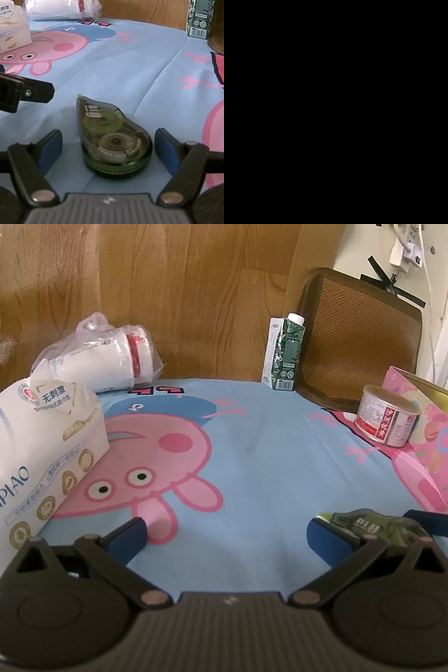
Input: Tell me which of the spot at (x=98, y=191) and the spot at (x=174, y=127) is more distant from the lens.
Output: spot at (x=174, y=127)
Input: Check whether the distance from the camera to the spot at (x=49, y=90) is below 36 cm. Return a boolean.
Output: True
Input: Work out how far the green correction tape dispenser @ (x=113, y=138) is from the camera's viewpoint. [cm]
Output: 13.5
